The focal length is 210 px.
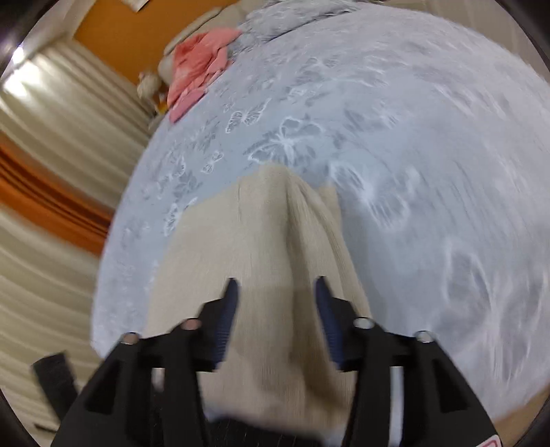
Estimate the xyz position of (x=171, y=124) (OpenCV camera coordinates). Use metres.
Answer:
(-0.575, -0.584, 0.960)

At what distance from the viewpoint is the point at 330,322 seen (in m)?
0.078

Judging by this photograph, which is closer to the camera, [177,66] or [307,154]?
[307,154]

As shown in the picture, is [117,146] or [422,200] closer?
[422,200]

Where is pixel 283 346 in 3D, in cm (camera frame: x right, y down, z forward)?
(0.5, 8.1, 13.6)

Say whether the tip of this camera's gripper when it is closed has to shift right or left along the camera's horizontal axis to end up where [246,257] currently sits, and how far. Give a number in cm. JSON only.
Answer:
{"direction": "left", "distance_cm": 2.7}

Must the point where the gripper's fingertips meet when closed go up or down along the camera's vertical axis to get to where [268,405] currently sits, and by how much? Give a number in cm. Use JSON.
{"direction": "down", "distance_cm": 9.2}

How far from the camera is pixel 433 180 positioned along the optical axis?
0.613 feet

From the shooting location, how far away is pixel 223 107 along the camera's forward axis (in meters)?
0.613

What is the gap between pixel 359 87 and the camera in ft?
1.034

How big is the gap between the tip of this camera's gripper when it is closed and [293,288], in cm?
3.2

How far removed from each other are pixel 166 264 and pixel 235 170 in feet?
0.712

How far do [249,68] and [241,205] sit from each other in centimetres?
84.9

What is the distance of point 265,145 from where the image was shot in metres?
0.371

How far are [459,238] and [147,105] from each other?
9.093 ft

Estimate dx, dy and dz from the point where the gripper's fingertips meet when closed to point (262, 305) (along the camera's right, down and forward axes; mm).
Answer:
(-11, 19, 25)

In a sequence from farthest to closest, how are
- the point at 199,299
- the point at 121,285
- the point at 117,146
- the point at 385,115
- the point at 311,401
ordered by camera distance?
the point at 117,146 > the point at 121,285 > the point at 385,115 > the point at 199,299 > the point at 311,401

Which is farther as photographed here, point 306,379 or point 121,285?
point 121,285

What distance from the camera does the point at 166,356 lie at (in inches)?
2.18

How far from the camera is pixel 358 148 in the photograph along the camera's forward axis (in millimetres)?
260

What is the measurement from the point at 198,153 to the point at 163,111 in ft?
5.584

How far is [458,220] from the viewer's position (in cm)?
15.8

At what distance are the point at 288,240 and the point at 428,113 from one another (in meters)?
0.281

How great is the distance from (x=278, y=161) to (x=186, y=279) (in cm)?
22.4

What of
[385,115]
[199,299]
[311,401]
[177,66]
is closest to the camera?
[311,401]

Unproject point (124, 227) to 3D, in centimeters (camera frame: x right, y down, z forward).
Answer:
(-56.2, -1.6, 65.0)

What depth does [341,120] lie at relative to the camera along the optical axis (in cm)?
29.9
